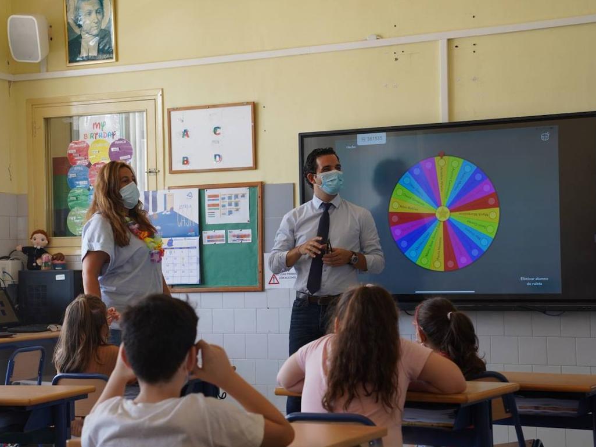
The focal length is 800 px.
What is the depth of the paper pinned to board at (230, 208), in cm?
555.1
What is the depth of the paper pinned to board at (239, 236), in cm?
552.0
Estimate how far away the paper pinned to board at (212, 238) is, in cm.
557.8
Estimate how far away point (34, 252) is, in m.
5.988
